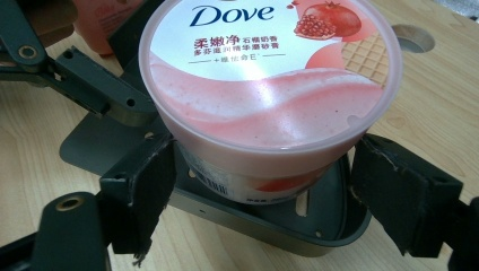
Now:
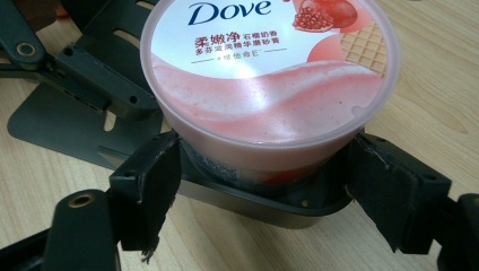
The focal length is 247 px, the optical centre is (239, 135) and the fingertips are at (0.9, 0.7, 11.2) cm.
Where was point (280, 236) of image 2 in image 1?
[297, 263]
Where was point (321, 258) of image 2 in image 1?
out of view
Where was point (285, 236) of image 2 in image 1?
[301, 263]
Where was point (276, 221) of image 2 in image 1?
[292, 249]
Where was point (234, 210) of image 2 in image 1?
[257, 237]
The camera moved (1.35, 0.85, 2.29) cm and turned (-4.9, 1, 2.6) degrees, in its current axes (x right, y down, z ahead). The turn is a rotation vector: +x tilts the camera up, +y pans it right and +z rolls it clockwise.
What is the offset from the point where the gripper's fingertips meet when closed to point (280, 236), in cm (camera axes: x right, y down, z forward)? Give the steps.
Same point in image 1: (297, 263)
Lens distortion: small
With the camera's turn undone = (297, 263) rotated by (4.9, -1, -2.6) degrees = (295, 234)
Shift in x = 295 − 280 = 15 px
Pixels from centre = 295 − 239 = 56 px
Depth = (focal length × move right − pixels from centre × move ahead) / shift = (247 × 1.35 − 56 × 2.29) / 15 = (333.45 − 128.24) / 15 = 205.21 / 15 = 13.7 cm
Right of the camera = (x − centre x) × depth / focal length = (280 − 239) × 13.7 / 247 = 2.3 cm
Down from the camera = (y − centre y) × depth / focal length = (236 − 135) × 13.7 / 247 = 5.6 cm
From the fingertips = (right, down, depth) − fingertips = (2.3, 5.6, 13.7) − (0.9, 0.7, 11.2) = (1.4, 4.9, 2.5) cm
Between the fingers? no
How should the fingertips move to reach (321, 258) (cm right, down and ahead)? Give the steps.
Same point in image 1: out of view, so can't triangulate
Depth ≈ 12.7 cm
Right of the camera = (x − centre x) × depth / focal length = (321 − 239) × 12.7 / 247 = 4.2 cm
Down from the camera = (y − centre y) × depth / focal length = (258 − 135) × 12.7 / 247 = 6.3 cm
From the fingertips = (right, down, depth) − fingertips = (4.2, 6.3, 12.7) − (0.9, 0.7, 11.2) = (3.3, 5.6, 1.5) cm
Between the fingers? no
